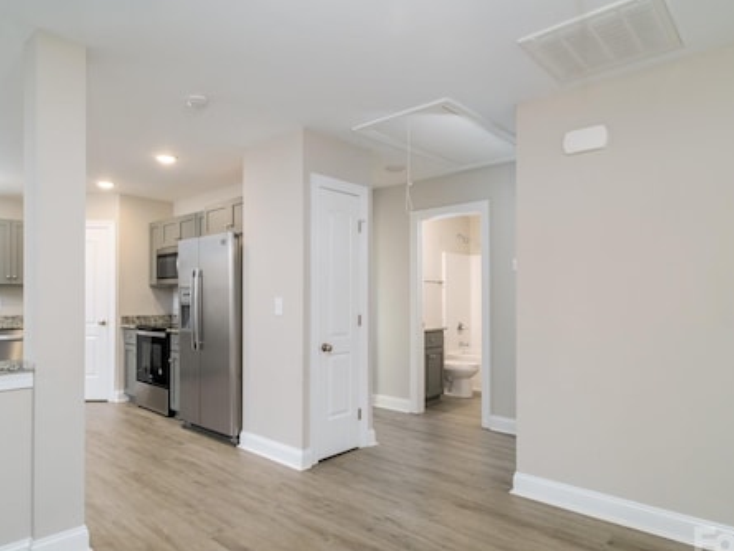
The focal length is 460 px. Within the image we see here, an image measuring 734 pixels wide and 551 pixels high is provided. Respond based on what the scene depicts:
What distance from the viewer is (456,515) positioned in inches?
113

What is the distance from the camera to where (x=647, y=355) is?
277cm

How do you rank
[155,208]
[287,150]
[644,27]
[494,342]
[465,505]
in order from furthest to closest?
[155,208] → [494,342] → [287,150] → [465,505] → [644,27]

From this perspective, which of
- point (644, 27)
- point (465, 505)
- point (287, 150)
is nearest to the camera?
point (644, 27)

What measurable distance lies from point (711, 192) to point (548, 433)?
1.68 meters

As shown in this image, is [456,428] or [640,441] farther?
[456,428]

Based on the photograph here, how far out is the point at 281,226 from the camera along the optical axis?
3.78 m

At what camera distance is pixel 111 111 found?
124 inches

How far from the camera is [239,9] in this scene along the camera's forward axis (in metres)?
2.07

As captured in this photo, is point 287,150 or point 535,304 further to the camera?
point 287,150

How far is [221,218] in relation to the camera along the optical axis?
15.6ft

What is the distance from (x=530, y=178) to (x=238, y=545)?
2.85m

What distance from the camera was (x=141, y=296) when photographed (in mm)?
5966

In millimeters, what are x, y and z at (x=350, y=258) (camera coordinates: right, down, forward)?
(-156, -153, 4052)

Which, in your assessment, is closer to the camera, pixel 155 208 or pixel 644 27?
pixel 644 27

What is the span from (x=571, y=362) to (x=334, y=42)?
2365 millimetres

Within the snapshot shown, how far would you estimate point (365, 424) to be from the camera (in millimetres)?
4149

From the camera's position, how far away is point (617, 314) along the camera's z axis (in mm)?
2868

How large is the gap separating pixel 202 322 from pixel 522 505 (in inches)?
119

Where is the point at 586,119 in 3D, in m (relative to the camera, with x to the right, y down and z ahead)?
(1.36, -0.98, 2.99)

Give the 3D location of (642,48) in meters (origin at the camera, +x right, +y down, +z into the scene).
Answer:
(1.45, -1.21, 2.56)

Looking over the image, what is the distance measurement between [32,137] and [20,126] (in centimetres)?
163

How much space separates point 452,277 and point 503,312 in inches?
74.1
